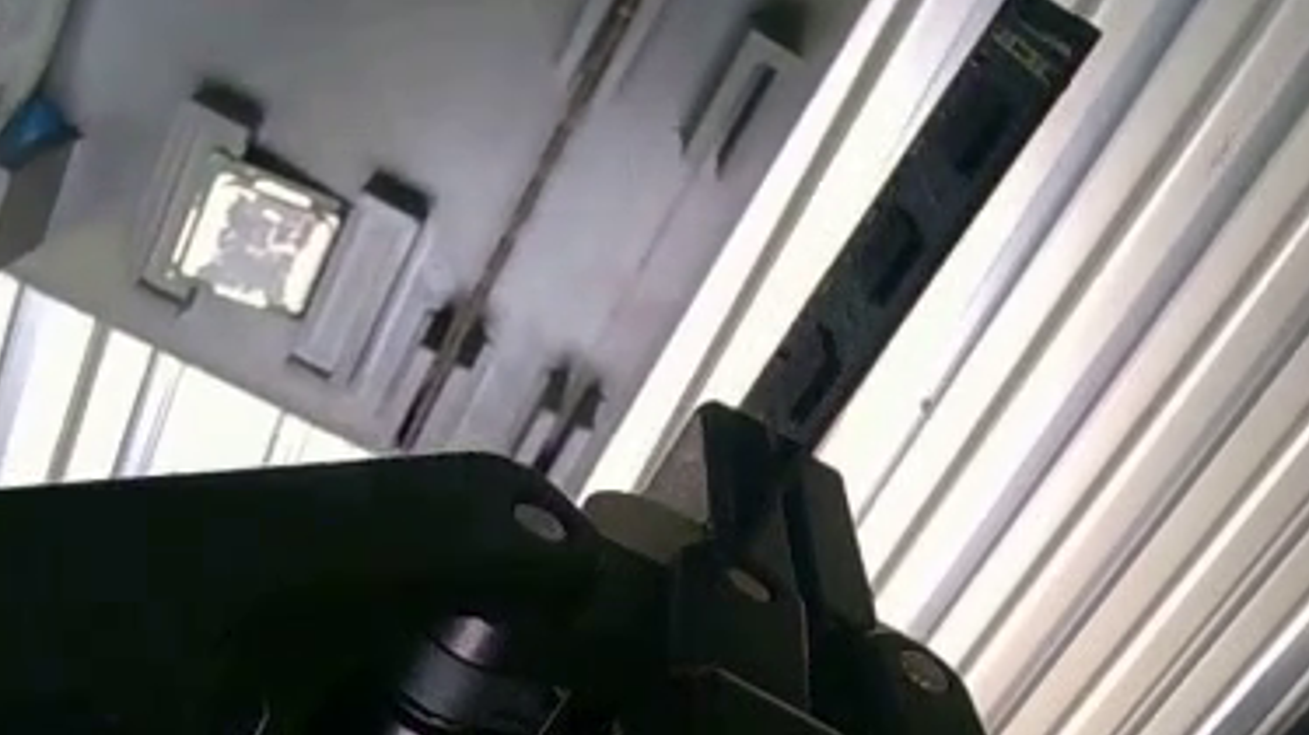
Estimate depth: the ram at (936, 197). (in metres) 0.141
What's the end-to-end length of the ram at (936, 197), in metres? 0.051
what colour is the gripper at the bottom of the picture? black
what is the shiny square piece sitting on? a grey panel with slots
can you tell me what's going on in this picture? a black gripper is holding a long dark circuit board with chips on it, near a grey panel with slots and a shiny square piece, with a white ridged surface behind.
